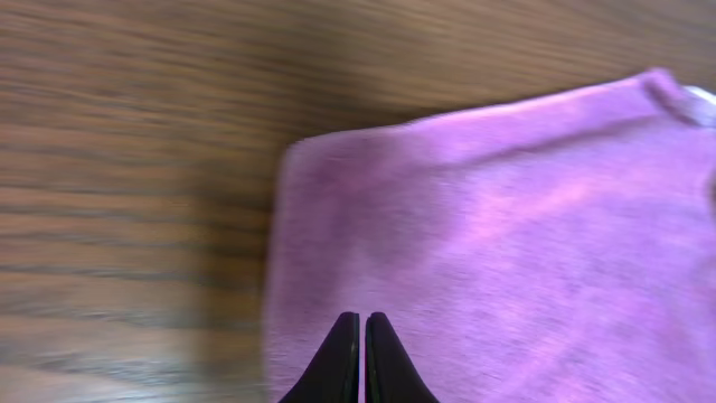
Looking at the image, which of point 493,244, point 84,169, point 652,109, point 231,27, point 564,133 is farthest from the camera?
point 652,109

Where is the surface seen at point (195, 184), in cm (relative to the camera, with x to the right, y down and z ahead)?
(-6.6, -0.7, 14.4)

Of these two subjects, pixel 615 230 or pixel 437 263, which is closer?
pixel 437 263

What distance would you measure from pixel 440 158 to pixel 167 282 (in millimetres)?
132

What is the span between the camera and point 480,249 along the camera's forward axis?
0.594 feet

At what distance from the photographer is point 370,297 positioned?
160mm

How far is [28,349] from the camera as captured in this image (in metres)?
0.120

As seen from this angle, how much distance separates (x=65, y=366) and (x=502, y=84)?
23.2 centimetres

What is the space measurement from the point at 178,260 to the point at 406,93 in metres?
0.128

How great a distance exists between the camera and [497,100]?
20.0 centimetres

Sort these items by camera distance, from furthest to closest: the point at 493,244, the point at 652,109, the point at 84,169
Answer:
the point at 652,109
the point at 493,244
the point at 84,169

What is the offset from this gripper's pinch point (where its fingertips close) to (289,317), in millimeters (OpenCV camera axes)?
(-28, 13, 52)

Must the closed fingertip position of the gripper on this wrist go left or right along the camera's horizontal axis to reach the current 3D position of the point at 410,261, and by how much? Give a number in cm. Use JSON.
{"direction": "right", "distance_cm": 2.4}

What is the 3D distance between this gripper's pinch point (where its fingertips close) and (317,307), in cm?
6.0

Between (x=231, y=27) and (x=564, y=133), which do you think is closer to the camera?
(x=231, y=27)

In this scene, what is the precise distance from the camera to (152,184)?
5.47 inches

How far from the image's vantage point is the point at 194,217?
0.466 ft

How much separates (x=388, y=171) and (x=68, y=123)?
0.128 m

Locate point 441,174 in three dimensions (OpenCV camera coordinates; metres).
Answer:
(0.040, -0.014, 0.180)

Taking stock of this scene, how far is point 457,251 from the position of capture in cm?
17.7

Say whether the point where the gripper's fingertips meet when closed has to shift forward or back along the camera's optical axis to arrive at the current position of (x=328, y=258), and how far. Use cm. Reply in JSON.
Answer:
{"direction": "forward", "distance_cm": 6.1}

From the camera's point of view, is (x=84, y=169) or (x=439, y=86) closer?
(x=84, y=169)

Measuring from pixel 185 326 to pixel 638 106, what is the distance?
11.41 inches

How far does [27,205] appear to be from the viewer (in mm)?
126

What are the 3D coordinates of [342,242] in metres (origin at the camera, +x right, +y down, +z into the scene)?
(-0.008, 0.018, 0.160)

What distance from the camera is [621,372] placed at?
19.9 cm

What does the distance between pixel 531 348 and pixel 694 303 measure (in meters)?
0.131
